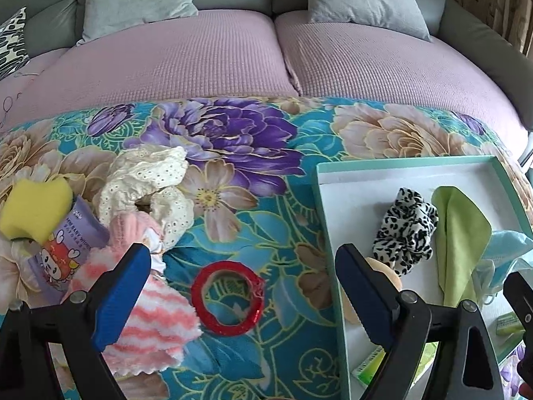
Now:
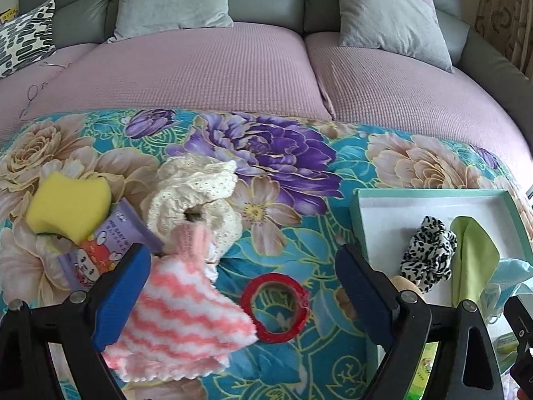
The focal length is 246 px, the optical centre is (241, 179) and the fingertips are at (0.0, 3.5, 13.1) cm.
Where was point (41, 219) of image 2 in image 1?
[12, 225]
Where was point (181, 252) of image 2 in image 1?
[115, 243]
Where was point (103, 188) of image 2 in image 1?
[64, 188]
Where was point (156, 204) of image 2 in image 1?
[105, 198]
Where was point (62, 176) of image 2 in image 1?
[29, 182]
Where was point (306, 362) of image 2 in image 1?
[268, 356]
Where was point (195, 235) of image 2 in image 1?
[126, 225]
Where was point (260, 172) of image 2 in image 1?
[215, 156]
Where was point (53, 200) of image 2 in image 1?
[21, 206]
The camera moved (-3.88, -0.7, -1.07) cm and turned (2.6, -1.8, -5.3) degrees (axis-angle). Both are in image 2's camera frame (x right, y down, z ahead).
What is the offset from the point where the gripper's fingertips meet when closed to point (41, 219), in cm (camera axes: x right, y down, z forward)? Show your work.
Same point in image 1: (12, 225)
Lens distortion: too large to triangulate
Depth ≈ 19.0 cm
Right of the camera ≈ -20.7 cm
Down from the camera ≈ 4.2 cm
From the fingertips = (right, down, depth) - fingertips = (-20.7, 4.2, 19.0) - (0.0, 3.5, 13.1) = (-20.7, 0.7, 5.9) cm
Between the fingers? no
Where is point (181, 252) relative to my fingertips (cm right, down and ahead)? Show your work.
Same point in image 1: (115, 243)
Lens distortion: too large to triangulate
Depth ≈ 13.9 cm
Right of the camera ≈ -3.5 cm
Down from the camera ≈ 4.4 cm
From the fingertips = (right, down, depth) - fingertips = (-3.5, 4.4, 13.9) - (0.0, 3.5, 13.1) = (-3.5, 0.9, 0.8) cm
Between the fingers? maybe
